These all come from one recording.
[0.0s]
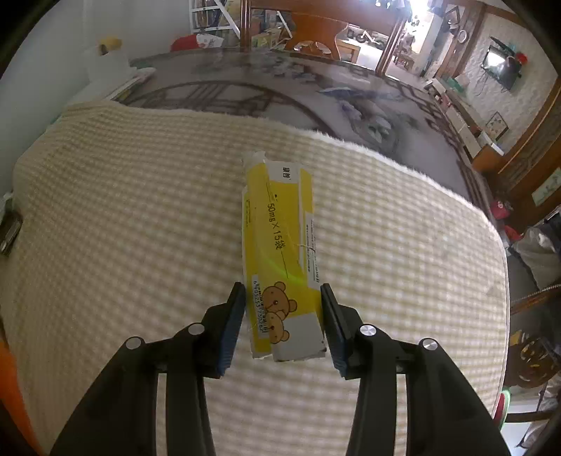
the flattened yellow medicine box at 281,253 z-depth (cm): 9
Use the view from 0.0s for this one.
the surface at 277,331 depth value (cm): 8
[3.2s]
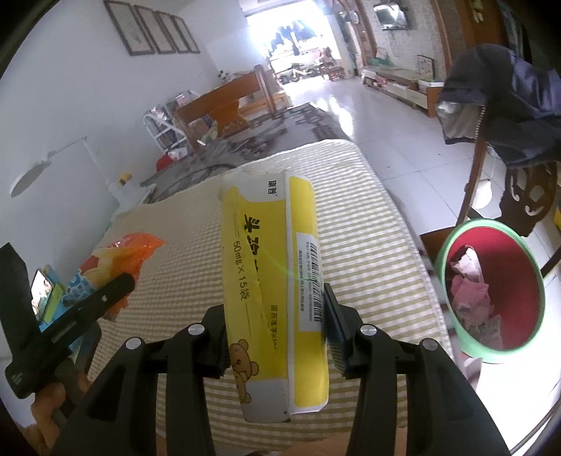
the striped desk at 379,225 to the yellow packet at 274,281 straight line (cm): 22
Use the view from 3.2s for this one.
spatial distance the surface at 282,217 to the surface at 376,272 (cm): 17
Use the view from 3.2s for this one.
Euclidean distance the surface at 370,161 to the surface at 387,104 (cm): 147
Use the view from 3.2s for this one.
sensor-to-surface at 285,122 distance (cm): 61
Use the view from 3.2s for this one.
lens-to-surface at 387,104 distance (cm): 219
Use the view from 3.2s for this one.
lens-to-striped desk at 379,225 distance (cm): 25
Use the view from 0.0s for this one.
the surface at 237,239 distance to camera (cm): 14
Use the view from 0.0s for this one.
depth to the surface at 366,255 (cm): 14
